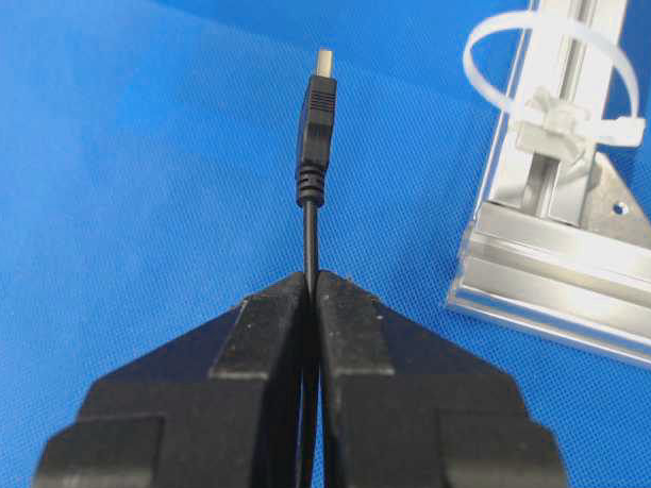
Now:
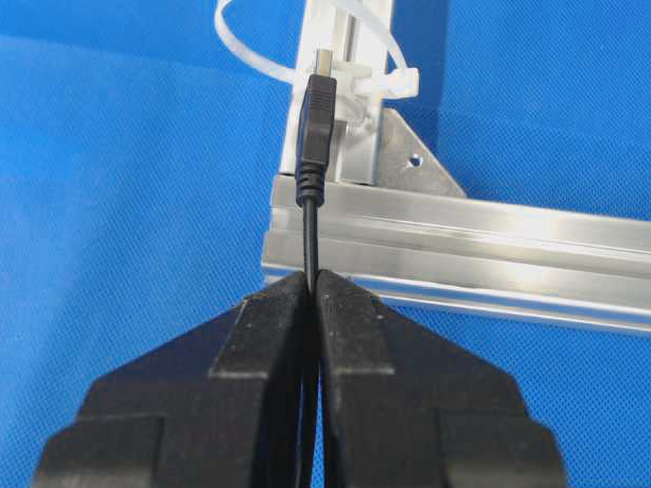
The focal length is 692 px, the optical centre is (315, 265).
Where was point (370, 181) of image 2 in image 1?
[575, 222]
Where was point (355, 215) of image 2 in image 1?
[556, 254]
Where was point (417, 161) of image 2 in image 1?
[621, 209]
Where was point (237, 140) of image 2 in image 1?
[431, 159]
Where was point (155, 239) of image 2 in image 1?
[342, 243]
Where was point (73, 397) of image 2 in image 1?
hidden
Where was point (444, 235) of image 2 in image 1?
[643, 288]
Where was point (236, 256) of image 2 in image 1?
[419, 272]
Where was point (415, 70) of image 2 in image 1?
[642, 121]
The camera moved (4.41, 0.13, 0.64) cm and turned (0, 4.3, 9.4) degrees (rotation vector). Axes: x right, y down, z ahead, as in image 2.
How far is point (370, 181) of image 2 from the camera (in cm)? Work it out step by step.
Same point in image 1: (575, 222)
Lens distortion: small
Corrected for the turn = (575, 222) rotated by (0, -4.3, -9.4) degrees = (507, 186)
Parallax in x = 507 - 370 = 137 px
Pixels from centre = 507 - 315 = 192 px
Depth = (focal length * move right - pixels from centre * move ahead) / parallax = (692 * 4.41 - 192 * 0.64) / 137 = (3051.72 - 122.88) / 137 = 2928.84 / 137 = 21.4 cm
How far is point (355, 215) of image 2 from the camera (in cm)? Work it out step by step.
Same point in image 1: (556, 254)
Lens distortion: small
Corrected for the turn = (556, 254) rotated by (0, -4.3, -9.4) degrees = (494, 220)
Parallax in x = 494 - 355 = 139 px
Pixels from centre = 494 - 315 = 179 px
Depth = (focal length * move right - pixels from centre * move ahead) / parallax = (692 * 4.41 - 179 * 0.64) / 139 = (3051.72 - 114.56) / 139 = 2937.16 / 139 = 21.1 cm
